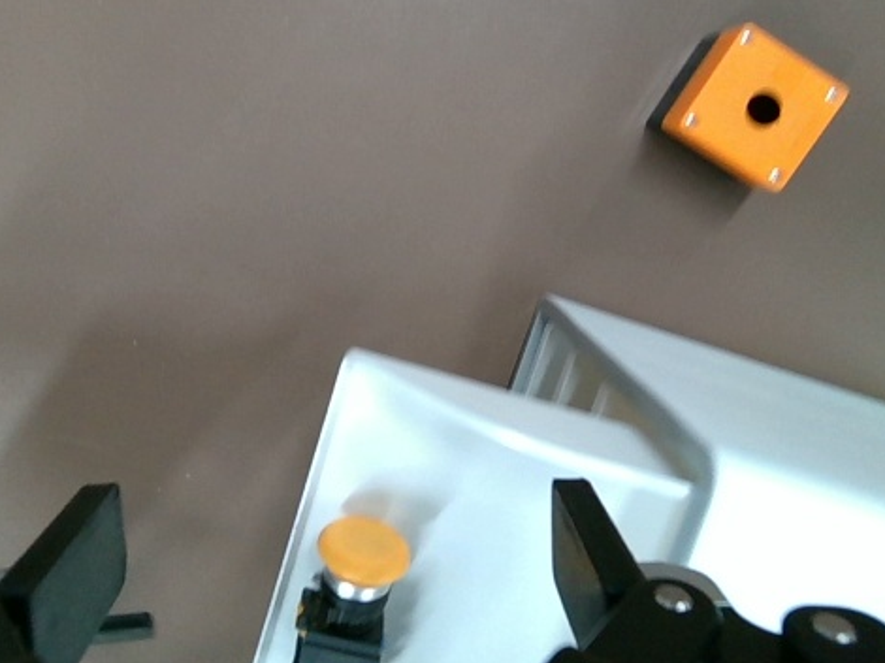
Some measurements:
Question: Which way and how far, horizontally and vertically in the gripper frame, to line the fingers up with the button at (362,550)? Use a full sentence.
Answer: The in-plane displacement from the gripper axis to the button at (362,550) amounts to 0.003 meters right and 0.087 meters down.

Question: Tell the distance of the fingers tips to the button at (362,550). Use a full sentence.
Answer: Measured at the fingertips, my distance to the button at (362,550) is 0.152 meters.

